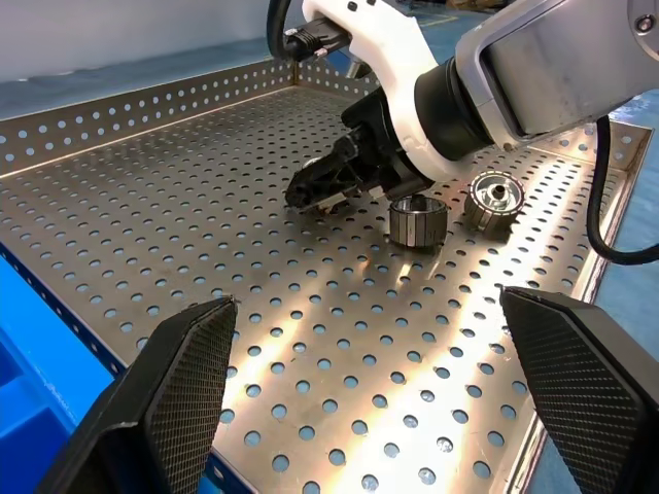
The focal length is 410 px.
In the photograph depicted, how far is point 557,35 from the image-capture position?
15.2cm

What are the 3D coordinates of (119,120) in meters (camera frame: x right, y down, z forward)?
(-0.202, -0.124, 0.383)

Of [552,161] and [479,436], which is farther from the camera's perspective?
[552,161]

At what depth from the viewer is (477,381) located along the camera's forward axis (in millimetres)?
201

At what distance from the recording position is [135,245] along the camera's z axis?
0.270m

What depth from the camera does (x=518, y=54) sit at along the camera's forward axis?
0.163 metres

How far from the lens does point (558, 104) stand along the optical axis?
0.165 m

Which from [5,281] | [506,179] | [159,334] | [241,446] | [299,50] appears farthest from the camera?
[506,179]

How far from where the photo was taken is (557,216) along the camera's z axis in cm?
32.0

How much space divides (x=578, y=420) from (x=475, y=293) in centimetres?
18.0

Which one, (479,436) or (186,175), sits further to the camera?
(186,175)

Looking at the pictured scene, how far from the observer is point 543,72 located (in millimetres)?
161

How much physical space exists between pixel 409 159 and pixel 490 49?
0.074 m

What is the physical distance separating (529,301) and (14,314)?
15.4 centimetres

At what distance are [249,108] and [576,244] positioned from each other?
0.363 m

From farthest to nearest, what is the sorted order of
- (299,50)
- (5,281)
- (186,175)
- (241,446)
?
(186,175) > (299,50) > (241,446) > (5,281)

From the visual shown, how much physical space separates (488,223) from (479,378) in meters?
0.131

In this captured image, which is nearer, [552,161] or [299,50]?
[299,50]

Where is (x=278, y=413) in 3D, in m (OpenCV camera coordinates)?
(-0.024, 0.074, 0.185)

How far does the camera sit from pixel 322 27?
222mm

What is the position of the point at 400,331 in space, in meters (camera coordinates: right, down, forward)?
(0.037, 0.045, 0.223)

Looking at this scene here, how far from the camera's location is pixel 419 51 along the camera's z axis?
22.6cm

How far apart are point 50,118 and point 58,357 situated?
0.303 meters
